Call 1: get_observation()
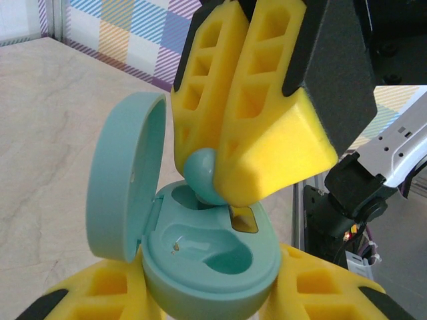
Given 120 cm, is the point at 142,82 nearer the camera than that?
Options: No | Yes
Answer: Yes
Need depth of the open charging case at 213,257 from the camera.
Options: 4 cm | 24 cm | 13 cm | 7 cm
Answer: 7 cm
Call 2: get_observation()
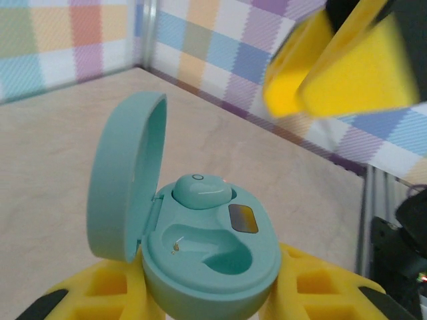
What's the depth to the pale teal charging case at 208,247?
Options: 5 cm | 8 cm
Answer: 8 cm
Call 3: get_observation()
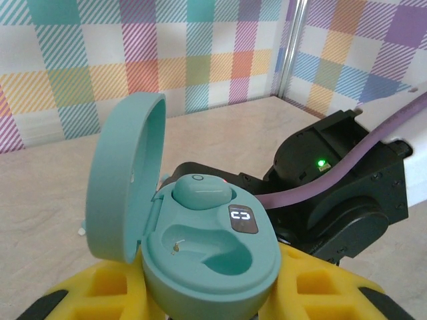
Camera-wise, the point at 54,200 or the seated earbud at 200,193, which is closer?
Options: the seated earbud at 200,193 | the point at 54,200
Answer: the seated earbud at 200,193
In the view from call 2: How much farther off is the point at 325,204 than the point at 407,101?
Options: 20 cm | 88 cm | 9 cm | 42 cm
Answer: 42 cm
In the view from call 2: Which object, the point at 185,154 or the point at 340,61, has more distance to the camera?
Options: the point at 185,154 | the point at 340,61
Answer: the point at 185,154
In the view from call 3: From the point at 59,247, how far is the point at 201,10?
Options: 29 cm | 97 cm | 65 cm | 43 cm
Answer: 65 cm
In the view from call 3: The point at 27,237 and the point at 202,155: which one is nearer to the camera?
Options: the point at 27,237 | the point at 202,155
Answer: the point at 27,237
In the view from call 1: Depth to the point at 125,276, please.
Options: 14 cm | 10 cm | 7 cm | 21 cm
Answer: 7 cm
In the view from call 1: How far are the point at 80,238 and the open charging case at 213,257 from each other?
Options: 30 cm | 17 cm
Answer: 30 cm
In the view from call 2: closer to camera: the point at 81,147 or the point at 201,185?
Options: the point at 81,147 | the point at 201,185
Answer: the point at 201,185
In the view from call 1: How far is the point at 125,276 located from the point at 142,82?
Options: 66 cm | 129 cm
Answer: 66 cm
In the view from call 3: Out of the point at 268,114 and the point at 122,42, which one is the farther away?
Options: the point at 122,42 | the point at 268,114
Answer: the point at 268,114
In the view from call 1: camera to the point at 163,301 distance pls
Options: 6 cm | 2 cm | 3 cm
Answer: 6 cm
